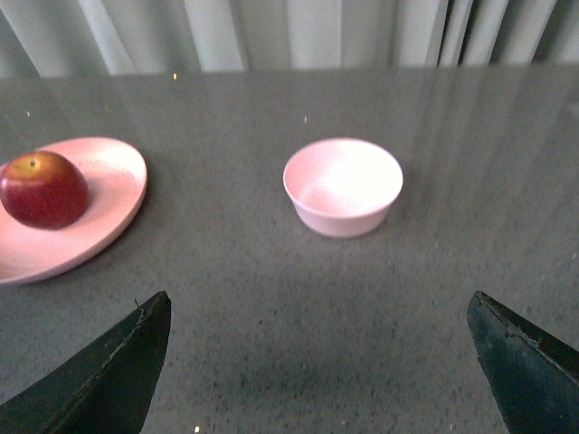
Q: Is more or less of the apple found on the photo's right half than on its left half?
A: less
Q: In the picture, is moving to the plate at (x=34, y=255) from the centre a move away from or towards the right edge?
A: away from
